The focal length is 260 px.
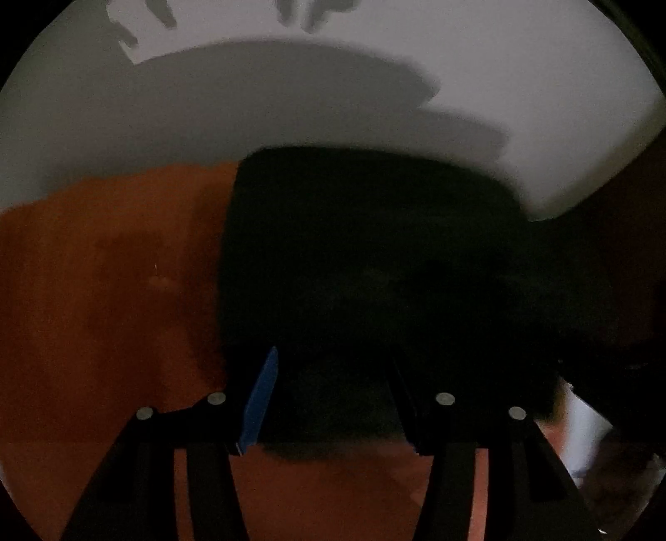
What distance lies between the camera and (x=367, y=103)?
36.1 cm

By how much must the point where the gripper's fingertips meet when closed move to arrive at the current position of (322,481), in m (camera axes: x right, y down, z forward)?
(-0.011, 0.182, 0.087)

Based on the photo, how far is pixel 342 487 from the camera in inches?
8.60

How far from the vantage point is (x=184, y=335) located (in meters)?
0.236

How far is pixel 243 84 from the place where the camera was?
0.303 m

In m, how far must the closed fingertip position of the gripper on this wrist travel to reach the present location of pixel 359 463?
0.197

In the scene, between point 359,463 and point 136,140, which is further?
point 136,140

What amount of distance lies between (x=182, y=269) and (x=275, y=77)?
1.056ft

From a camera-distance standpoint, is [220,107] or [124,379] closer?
[124,379]

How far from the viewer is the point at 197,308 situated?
247 mm

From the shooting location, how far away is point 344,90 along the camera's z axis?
0.335 meters

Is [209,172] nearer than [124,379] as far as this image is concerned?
No

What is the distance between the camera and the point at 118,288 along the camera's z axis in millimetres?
231

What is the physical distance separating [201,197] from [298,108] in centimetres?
22.5

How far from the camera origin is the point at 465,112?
0.368m

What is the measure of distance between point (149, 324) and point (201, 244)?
0.365 feet

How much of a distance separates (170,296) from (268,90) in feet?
1.133

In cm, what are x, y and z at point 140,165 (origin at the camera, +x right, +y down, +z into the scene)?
(-40.2, -24.4, 38.2)

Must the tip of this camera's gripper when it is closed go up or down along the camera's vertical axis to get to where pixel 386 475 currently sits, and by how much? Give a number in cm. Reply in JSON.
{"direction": "down", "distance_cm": 18.8}

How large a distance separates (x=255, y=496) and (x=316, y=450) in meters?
0.095

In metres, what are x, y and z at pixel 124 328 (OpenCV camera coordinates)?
(-0.240, 0.053, 0.219)

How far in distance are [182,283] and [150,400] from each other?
0.139 metres

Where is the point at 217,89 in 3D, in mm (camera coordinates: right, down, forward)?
(-190, -315, 300)

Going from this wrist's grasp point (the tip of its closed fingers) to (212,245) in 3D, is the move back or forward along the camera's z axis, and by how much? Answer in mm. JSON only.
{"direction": "forward", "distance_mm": 145}

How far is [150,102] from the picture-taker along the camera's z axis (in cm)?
27.7
